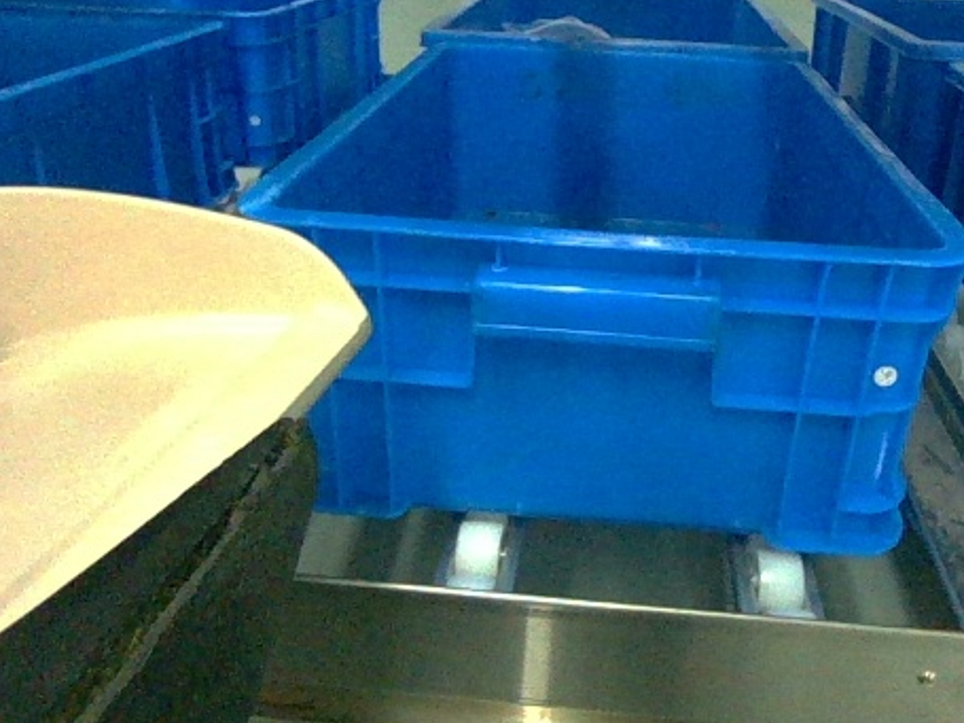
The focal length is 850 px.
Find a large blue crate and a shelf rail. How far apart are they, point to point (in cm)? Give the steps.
Large blue crate: pixel (623, 285), depth ≈ 35.1 cm
Shelf rail: pixel (685, 643), depth ≈ 35.6 cm
Difference in the image plane ≈ 15.4 cm
Depth difference = 35.6 − 35.1 = 0.5 cm
Straight-line distance = √(difference in the image plane² + depth difference²) = √(15.4² + 0.5²) = 15.4 cm
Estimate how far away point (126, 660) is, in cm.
6.5
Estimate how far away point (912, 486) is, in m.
0.433
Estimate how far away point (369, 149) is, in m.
0.532
